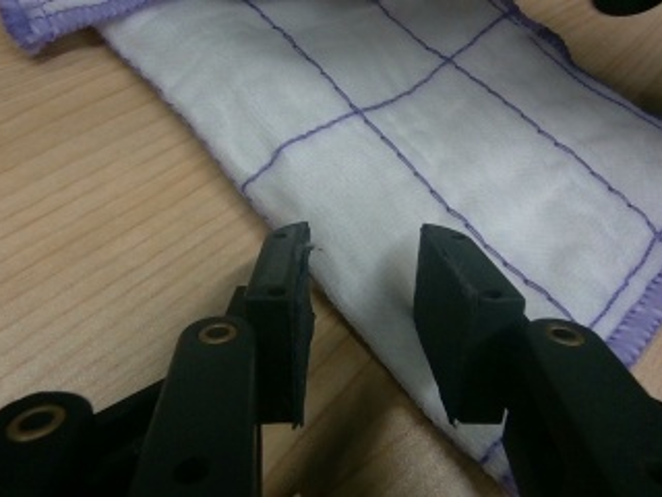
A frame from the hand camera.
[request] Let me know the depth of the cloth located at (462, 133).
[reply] Somewhere near 14.2 cm.
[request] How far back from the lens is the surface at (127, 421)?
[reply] The depth is 6.4 cm.
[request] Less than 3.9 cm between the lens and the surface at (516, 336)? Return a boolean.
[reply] false
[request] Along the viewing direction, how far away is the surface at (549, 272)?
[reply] Around 12.1 cm.
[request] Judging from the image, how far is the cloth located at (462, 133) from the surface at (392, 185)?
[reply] About 3.3 cm, straight-line.
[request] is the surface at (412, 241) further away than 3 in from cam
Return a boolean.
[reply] true
